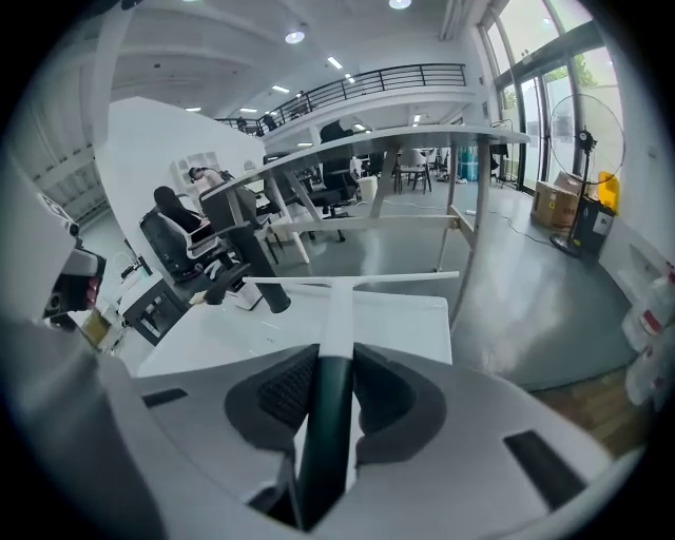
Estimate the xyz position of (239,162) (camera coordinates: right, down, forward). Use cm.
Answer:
(-241.5, -262.8, 326.4)

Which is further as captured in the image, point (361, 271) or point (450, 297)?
point (361, 271)

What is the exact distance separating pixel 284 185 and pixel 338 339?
201.2cm

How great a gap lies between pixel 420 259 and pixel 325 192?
3.398ft

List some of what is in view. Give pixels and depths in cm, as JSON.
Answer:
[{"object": "squeegee", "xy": [335, 311], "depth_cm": 11.5}]

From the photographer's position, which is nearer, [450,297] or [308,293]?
[308,293]

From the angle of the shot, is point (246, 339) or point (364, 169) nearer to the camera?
point (246, 339)

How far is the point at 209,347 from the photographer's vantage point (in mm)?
267

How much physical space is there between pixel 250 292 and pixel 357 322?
0.223 metres

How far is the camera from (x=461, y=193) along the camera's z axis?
218.3 cm

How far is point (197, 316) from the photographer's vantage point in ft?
1.104

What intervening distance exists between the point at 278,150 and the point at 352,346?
6.924 metres

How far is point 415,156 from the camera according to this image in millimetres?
2022

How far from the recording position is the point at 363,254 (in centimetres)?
125.9

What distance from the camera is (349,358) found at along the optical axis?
3.67 inches

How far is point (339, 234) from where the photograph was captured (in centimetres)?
151.9

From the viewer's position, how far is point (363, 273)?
42.36 inches

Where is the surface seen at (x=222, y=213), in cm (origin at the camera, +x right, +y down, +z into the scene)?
(-85.3, -40.0, 102.2)
